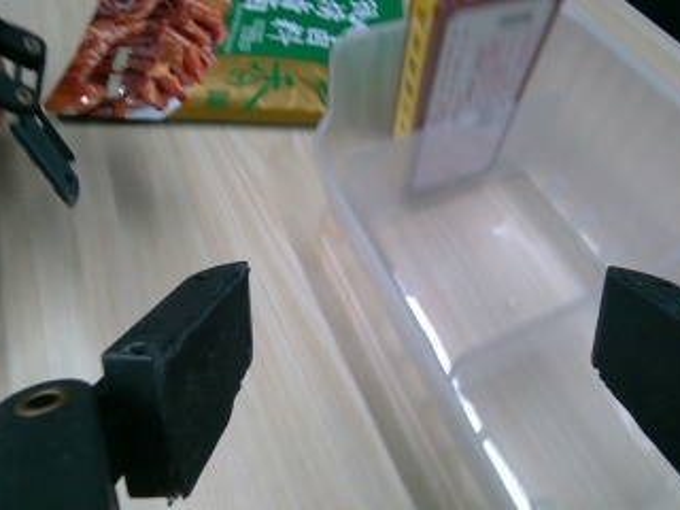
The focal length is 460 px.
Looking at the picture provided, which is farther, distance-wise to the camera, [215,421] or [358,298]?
[358,298]

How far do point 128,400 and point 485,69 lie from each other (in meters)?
0.193

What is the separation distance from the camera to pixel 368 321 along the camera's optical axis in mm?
232

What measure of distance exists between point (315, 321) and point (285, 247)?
4.7 centimetres

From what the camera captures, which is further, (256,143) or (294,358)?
(256,143)

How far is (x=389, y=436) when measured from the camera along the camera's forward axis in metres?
0.204

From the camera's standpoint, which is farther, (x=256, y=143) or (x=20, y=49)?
(x=256, y=143)

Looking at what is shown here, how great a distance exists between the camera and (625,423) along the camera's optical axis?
0.674ft

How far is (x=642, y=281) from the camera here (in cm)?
8.1

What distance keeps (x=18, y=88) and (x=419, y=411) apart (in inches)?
8.75

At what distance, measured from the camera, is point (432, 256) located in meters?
0.253

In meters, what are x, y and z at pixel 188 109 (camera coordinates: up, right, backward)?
(0.093, -0.096, -0.302)

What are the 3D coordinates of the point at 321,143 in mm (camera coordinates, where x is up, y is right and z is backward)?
(55, -8, -228)

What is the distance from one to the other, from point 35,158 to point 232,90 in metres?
0.136

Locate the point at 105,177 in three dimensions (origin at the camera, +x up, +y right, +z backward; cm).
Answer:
(4.5, -13.6, -28.0)

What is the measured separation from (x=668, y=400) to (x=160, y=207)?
25.6 centimetres

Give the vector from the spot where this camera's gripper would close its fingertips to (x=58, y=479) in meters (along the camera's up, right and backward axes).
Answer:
(-0.017, -0.047, 0.061)

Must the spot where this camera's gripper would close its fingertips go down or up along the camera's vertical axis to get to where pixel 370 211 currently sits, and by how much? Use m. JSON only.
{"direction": "up", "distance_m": 0.030}

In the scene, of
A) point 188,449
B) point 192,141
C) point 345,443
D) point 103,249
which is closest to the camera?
point 188,449

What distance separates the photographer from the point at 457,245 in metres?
0.257

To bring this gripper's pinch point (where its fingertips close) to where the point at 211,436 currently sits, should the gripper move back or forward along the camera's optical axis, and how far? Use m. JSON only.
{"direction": "back", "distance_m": 0.033}

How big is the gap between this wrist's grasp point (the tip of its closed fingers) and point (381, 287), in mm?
105

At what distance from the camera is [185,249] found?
0.835ft

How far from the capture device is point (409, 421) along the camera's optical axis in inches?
8.14

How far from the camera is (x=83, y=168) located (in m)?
0.283

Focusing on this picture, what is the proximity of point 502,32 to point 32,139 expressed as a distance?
0.662ft

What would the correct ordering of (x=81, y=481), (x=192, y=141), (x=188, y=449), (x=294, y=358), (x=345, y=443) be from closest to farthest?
(x=81, y=481) → (x=188, y=449) → (x=345, y=443) → (x=294, y=358) → (x=192, y=141)
